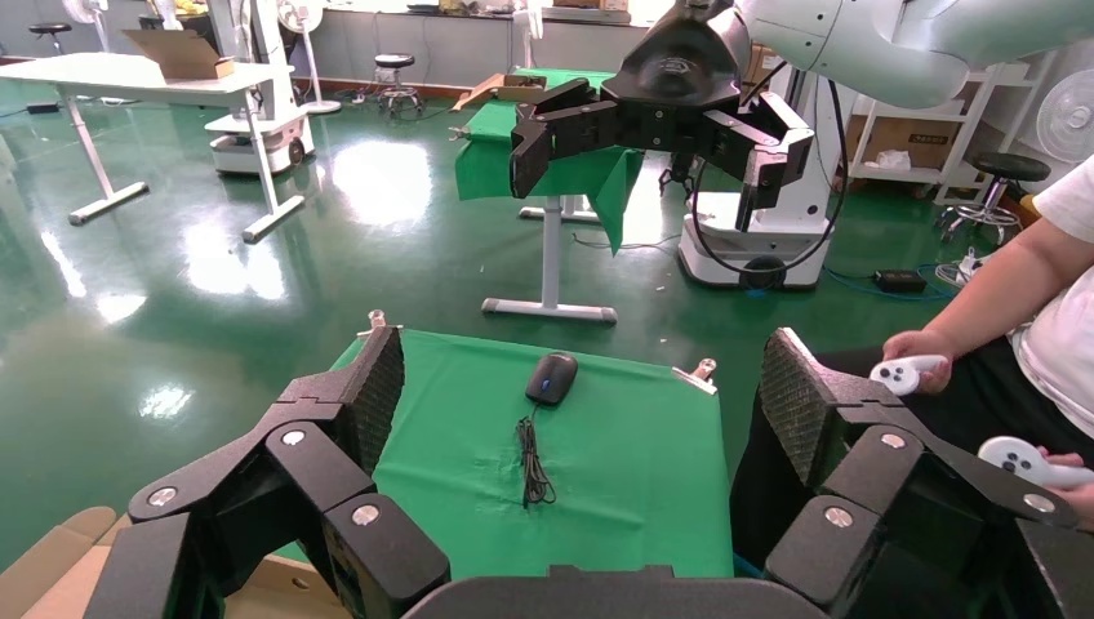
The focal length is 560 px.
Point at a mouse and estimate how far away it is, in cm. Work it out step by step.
Position in the image: (552, 377)
Edges: (534, 369), (571, 387)
Apparent size = sqrt((571 - 534)^2 + (387 - 369)^2) = 41 px
True size ≈ 6.5 cm
Depth = focal length * true size / apparent size = 560 * 6.5 / 41 = 88.8 cm
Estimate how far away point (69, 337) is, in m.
2.017
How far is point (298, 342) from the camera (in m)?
2.060
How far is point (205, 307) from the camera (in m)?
2.210
